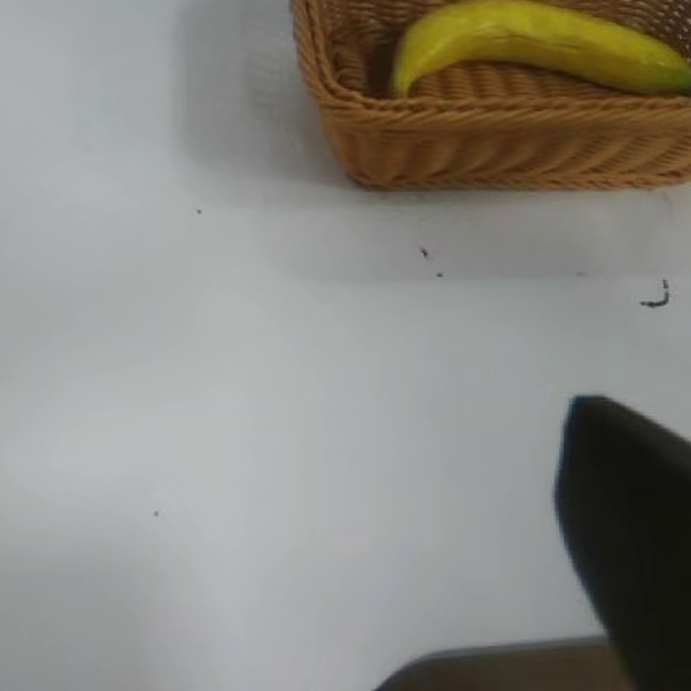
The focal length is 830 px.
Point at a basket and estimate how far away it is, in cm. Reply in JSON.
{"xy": [480, 126], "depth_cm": 32.7}
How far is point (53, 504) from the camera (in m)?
0.296
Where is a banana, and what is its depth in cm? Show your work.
Pixel: (574, 42)
Endpoints: (398, 48), (665, 44)
Span in pixels = √((665 - 398)² + (48 - 44)²) = 267 px
True span ≈ 13.3 cm
Distance = focal length · true span / span in pixels = 830 · 13.3 / 267 = 41.3 cm
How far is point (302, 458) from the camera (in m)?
0.312
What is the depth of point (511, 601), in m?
0.287
